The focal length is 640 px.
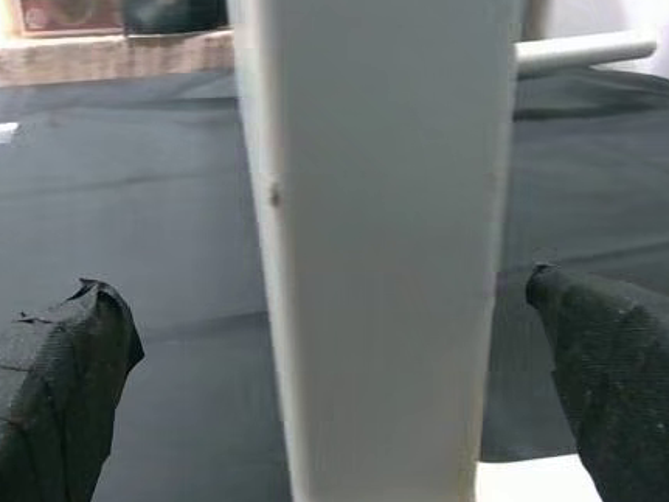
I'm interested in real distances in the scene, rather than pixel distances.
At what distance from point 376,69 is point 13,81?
3.645 feet

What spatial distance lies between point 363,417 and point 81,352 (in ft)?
0.169

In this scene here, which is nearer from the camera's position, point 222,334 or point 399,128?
point 399,128

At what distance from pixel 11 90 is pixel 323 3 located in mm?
724

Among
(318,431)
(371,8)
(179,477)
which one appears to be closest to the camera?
(371,8)

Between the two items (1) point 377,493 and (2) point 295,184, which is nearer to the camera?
(2) point 295,184

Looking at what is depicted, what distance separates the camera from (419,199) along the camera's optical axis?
94mm

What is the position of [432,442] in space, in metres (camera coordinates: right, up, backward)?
(0.018, -0.035, -0.116)

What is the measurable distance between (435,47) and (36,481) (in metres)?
0.071

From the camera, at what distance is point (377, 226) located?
9.5 centimetres

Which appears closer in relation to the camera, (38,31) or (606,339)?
(606,339)

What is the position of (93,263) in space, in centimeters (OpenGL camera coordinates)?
(-12.9, -0.7, -33.2)

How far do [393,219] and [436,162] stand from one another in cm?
1.0

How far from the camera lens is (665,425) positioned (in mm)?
75

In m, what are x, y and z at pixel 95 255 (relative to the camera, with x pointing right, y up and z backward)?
(-0.131, -0.003, -0.340)

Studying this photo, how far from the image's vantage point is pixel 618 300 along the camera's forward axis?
85 millimetres

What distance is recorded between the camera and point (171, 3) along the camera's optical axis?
105.2 centimetres

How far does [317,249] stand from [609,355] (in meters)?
0.042

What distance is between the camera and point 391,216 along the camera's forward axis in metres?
0.095

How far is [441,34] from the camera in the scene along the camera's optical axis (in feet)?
0.274

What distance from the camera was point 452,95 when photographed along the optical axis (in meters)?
0.088

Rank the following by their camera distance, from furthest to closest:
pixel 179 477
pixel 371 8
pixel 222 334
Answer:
pixel 222 334
pixel 179 477
pixel 371 8

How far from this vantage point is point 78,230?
1.208ft
